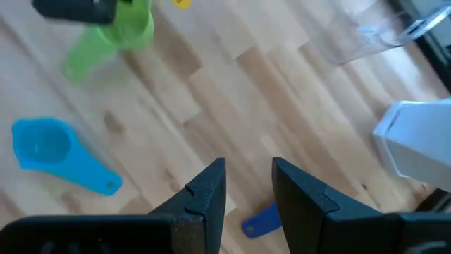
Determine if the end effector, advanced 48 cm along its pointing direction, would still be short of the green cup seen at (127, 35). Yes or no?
no
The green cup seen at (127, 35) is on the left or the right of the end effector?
left
